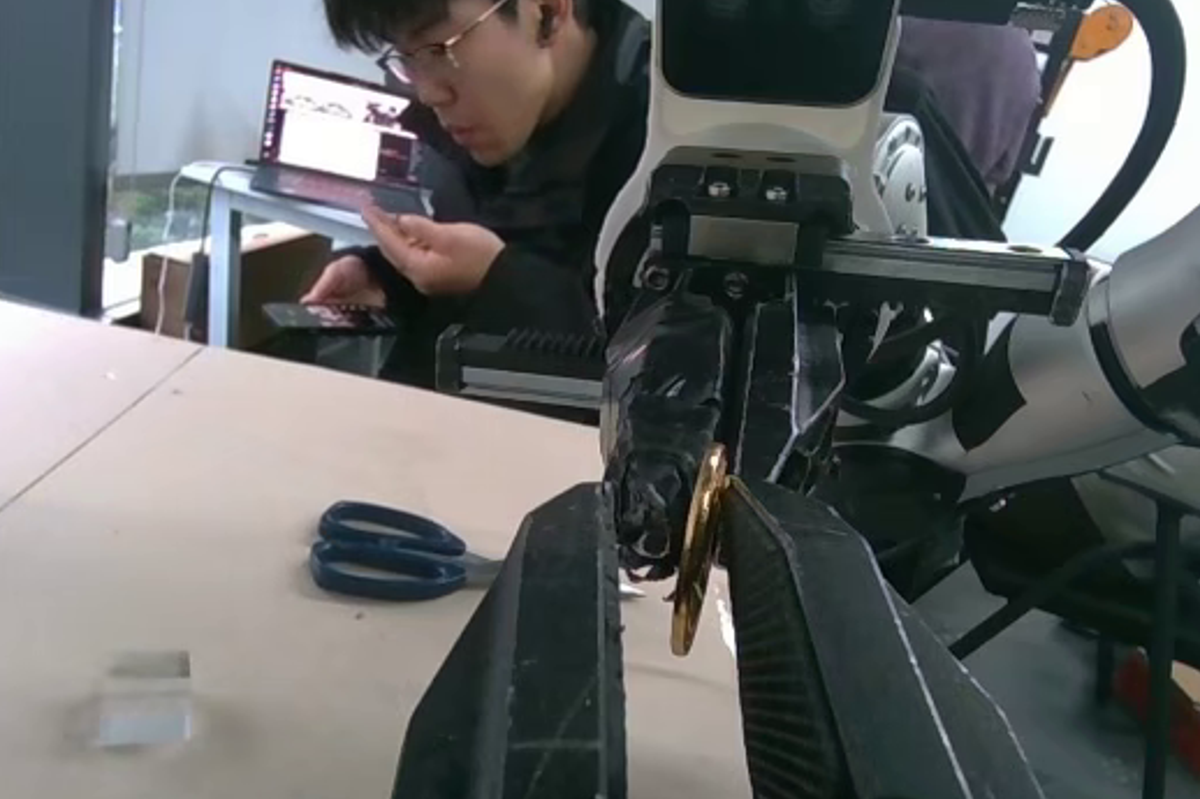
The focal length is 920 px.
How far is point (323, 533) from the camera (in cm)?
45.5
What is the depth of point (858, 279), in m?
0.162
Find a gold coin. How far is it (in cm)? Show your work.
Pixel: (698, 559)
Endpoints: (680, 656), (717, 446)
Span in the image = √((717 − 680)² + (656 − 446)²) = 213 px
True span ≈ 2.5 cm
Depth = focal length × true span / span in the image = 920 × 2.5 / 213 = 10.8 cm
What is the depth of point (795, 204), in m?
0.159
